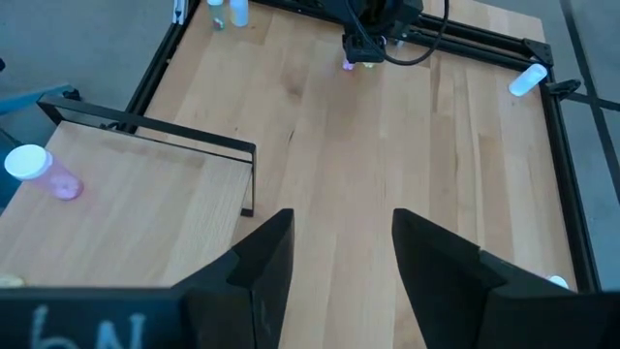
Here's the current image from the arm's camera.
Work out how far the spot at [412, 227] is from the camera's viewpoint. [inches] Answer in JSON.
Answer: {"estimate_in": 3.5}
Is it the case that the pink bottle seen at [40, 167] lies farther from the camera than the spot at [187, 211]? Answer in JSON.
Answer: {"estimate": false}
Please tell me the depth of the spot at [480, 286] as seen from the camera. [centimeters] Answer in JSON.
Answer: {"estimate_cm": 5.9}
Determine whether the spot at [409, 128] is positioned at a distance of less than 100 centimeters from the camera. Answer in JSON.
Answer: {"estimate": true}
